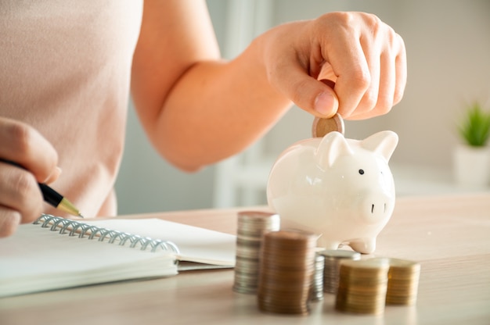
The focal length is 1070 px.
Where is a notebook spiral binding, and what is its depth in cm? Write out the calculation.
Pixel: (102, 234)
Edges: (35, 220), (178, 250)
Size in the image = √((178 − 35)² + (250 − 220)²) = 146 px
Physical size ≈ 10.0 cm
Depth = focal length × physical size ÷ size in the image = 1070 × 10.0 ÷ 146 = 73.3 cm
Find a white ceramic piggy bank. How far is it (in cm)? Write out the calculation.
Pixel: (336, 187)
Edges: (267, 189), (394, 187)
Size in the image = √((394 − 267)² + (189 − 187)²) = 127 px
Physical size ≈ 8.7 cm
Depth = focal length × physical size ÷ size in the image = 1070 × 8.7 ÷ 127 = 73.3 cm
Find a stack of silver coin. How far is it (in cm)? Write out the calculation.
Pixel: (251, 247)
Edges: (241, 292), (259, 211)
Size in the image = √((259 − 241)² + (292 − 211)²) = 83 px
Physical size ≈ 5.0 cm
Depth = focal length × physical size ÷ size in the image = 1070 × 5.0 ÷ 83 = 64.5 cm
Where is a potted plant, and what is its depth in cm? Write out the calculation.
Pixel: (473, 148)
Edges: (471, 186), (476, 102)
Size in the image = √((476 − 471)² + (186 − 102)²) = 84 px
Physical size ≈ 15.3 cm
Depth = focal length × physical size ÷ size in the image = 1070 × 15.3 ÷ 84 = 194.9 cm
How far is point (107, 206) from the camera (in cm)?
109.3
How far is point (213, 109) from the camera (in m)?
1.13
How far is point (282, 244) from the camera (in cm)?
59.5
